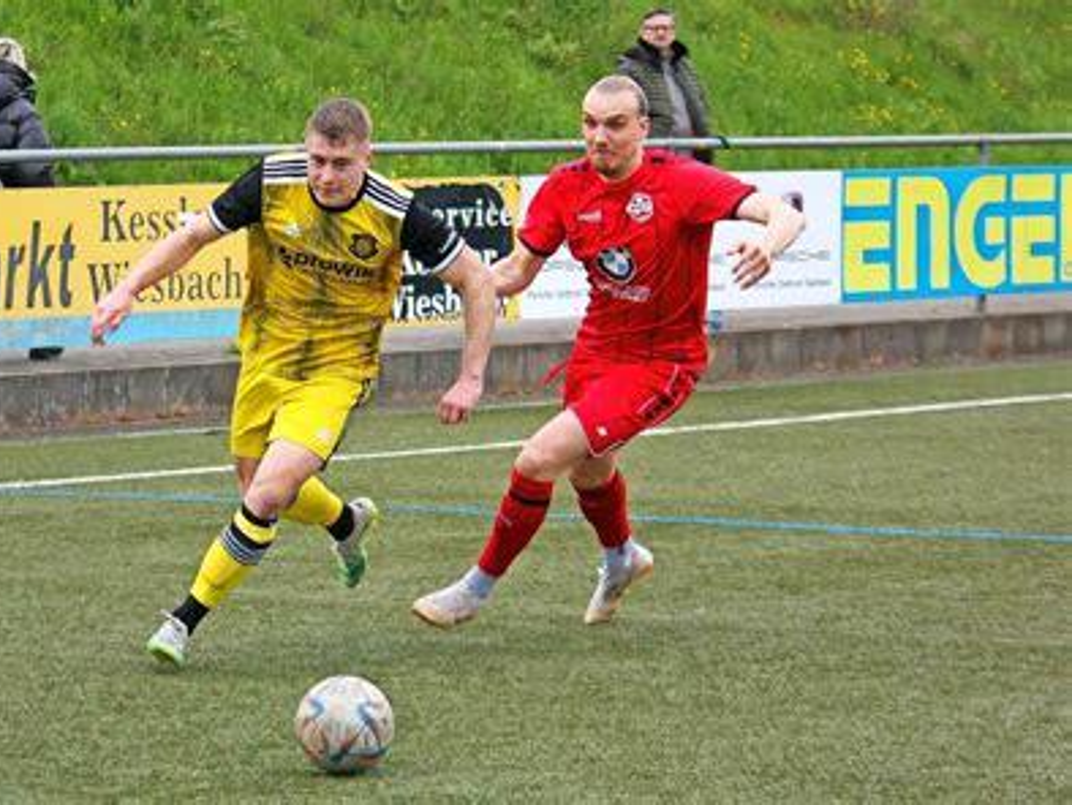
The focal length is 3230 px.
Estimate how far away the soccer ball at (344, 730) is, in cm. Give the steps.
Edge pixels: (293, 724), (395, 724)
Physical size ≈ 24.1 cm
Size in pixels = 395 - 293 = 102 px
Distance = focal length × physical size / size in pixels = 3230 × 24.1 / 102 = 763.2 cm
